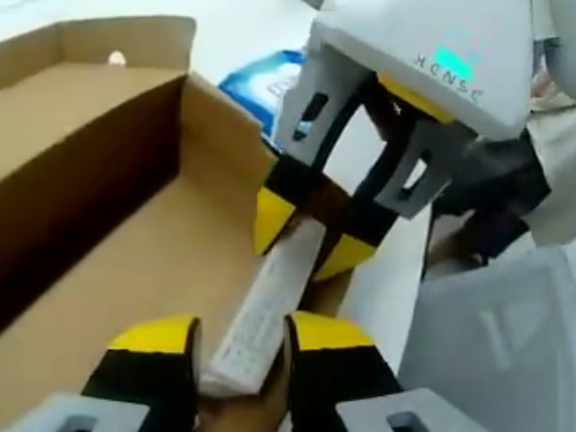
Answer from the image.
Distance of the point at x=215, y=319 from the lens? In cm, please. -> 21.6
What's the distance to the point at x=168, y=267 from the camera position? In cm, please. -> 21.9
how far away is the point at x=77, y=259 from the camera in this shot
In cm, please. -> 18.7
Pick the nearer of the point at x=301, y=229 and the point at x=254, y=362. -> point at x=254, y=362
